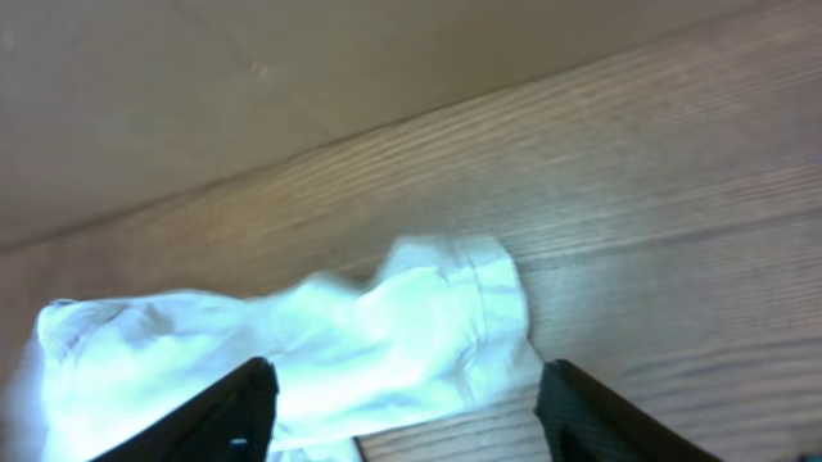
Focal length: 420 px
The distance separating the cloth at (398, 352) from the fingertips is 25 cm.
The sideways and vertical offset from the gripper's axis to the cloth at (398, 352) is 1 cm left and 16 cm down.
